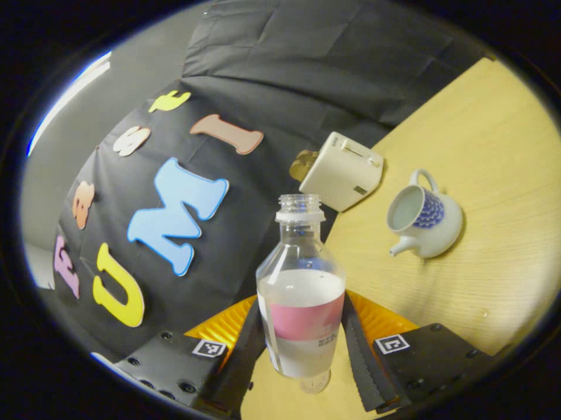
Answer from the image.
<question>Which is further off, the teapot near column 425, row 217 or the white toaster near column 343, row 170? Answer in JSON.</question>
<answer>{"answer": "white toaster"}</answer>
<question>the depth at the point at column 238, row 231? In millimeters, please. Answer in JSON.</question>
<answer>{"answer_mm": 568}</answer>
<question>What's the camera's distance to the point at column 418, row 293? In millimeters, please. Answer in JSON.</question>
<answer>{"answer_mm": 131}</answer>
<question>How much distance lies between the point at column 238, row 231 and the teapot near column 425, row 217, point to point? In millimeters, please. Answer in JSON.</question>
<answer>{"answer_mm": 518}</answer>
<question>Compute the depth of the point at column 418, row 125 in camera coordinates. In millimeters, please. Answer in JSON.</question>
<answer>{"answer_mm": 267}</answer>
